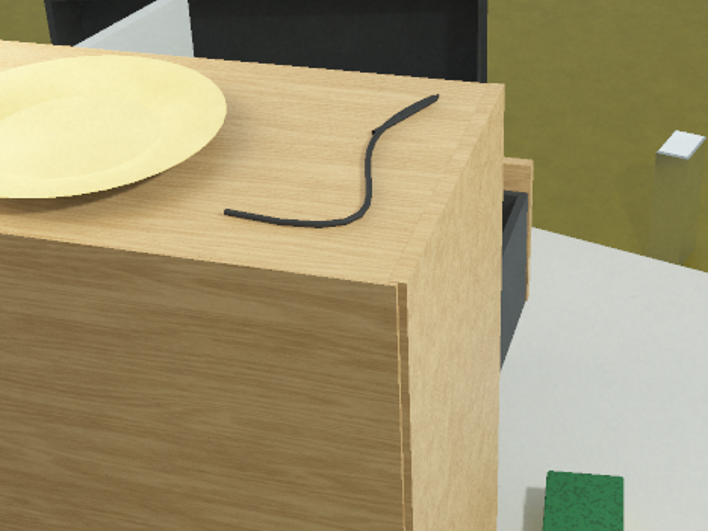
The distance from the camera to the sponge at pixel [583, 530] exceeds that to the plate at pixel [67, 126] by 31.5cm.
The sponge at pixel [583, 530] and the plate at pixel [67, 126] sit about 62.4cm from each other.
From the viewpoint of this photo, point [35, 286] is 87.1cm away.
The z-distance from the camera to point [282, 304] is 81.9cm.
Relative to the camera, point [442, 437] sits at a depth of 94.5cm.
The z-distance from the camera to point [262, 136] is 95.0cm.
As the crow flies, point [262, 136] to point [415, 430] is 23.5cm.
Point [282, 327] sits 82.8cm from the camera.
